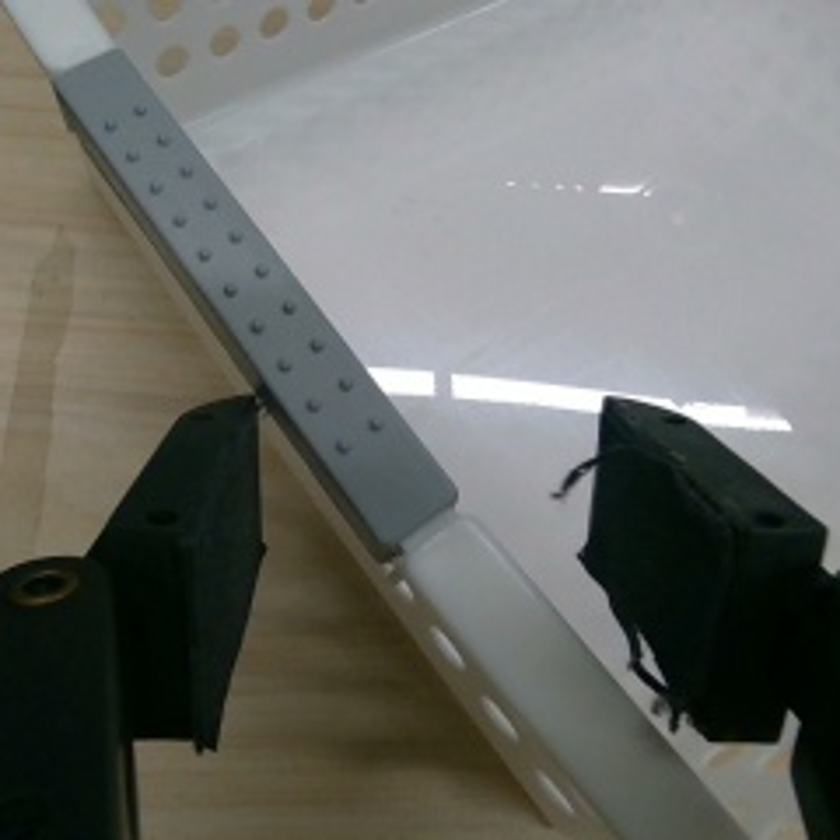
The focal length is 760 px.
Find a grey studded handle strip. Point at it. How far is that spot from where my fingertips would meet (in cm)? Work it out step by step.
Where the fingertips would meet: pixel (432, 470), depth ≈ 11.4 cm
Grey studded handle strip: pixel (376, 467), depth ≈ 9.4 cm
Forward = object depth - fingertip depth = 9.4 - 11.4 = -2.0 cm
Right of the fingertips ≈ -0.9 cm
Down from the fingertips ≈ -0.2 cm
Distance = sqrt(forward^2 + right^2 + down^2) = sqrt((-2.0)^2 + (-0.9)^2 + (-0.2)^2) = 2.2 cm
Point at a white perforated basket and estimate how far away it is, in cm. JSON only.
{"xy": [736, 211], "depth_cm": 22.8}
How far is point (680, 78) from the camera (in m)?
0.248
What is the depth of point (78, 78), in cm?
13.1
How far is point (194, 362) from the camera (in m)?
0.192
